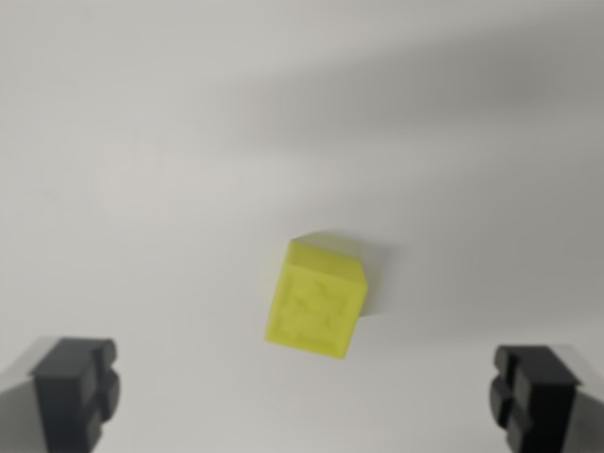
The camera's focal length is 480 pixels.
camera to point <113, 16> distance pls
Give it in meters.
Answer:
0.307 meters
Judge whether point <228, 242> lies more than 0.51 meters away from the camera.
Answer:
no
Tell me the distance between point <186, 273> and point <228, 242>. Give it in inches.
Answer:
1.6 inches
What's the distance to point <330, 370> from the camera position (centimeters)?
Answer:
37.2 centimeters
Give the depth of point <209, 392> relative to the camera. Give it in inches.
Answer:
14.9 inches
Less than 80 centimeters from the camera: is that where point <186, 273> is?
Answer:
yes
